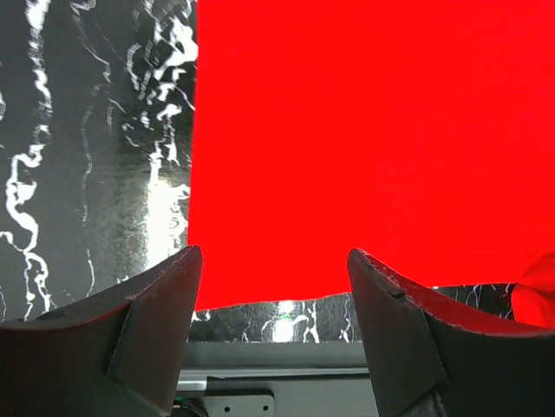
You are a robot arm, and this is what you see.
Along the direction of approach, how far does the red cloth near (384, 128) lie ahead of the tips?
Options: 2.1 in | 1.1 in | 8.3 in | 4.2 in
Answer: 8.3 in
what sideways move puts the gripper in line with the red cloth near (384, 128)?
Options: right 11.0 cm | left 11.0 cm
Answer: right 11.0 cm
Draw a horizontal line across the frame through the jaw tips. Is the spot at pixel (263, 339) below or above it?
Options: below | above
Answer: below
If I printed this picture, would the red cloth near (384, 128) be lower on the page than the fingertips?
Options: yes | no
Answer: no
